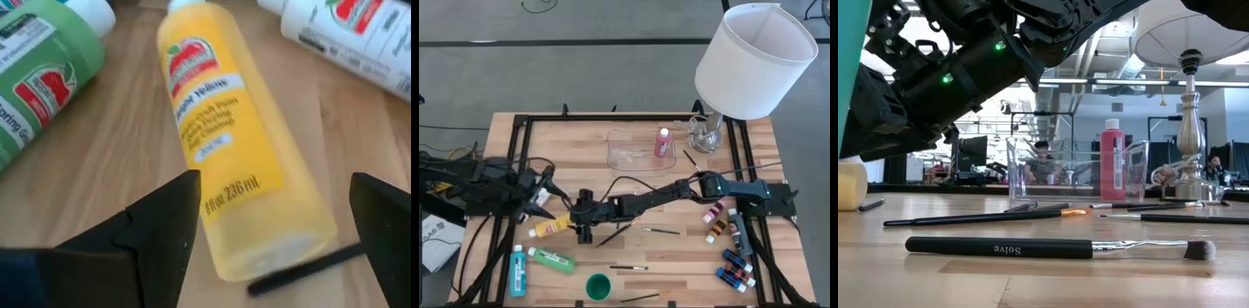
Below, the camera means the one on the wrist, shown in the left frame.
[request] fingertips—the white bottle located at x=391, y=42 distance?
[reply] 12.7 centimeters
